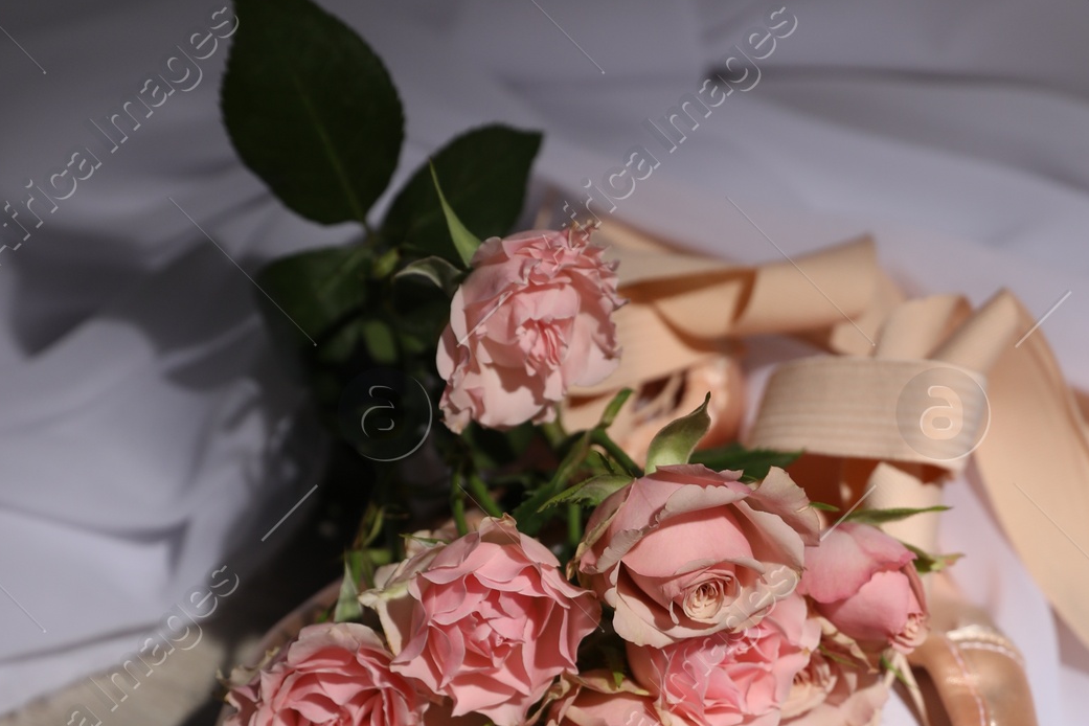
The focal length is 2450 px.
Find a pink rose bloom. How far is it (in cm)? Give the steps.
Pixel: (697, 551)
Opposite edges: (586, 579), (819, 521)
Span in pixels = √((819 − 586)² + (579 − 521)²) = 240 px
True span ≈ 4.3 cm
Depth = focal length × true span / span in pixels = 2450 × 4.3 / 240 = 43.9 cm
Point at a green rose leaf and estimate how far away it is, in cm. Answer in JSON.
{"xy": [308, 101], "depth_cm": 53.9}
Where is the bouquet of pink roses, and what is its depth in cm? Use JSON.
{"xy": [526, 506], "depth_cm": 48.1}
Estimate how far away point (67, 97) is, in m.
0.660
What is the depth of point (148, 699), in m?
0.609
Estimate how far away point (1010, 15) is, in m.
0.724
